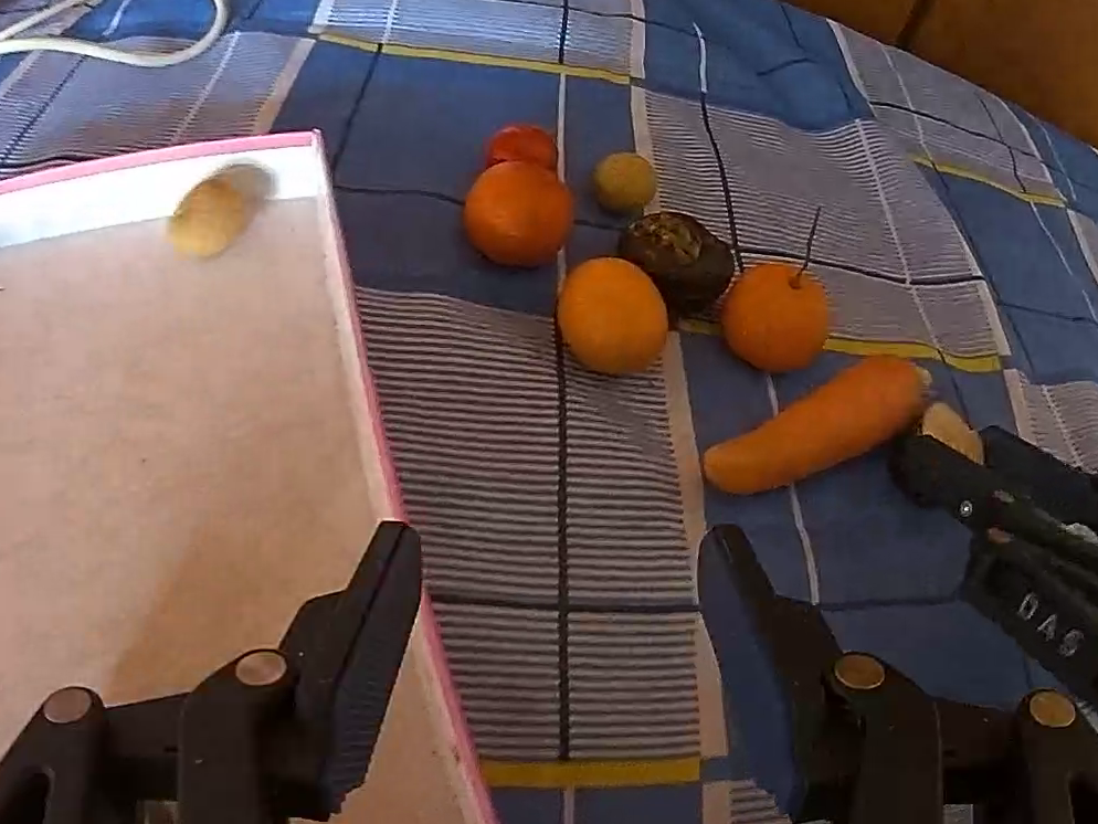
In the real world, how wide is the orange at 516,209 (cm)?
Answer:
3.8
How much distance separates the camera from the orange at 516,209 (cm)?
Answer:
22.9
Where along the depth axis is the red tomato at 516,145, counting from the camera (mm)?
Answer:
261
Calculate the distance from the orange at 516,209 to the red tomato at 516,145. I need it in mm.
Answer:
47
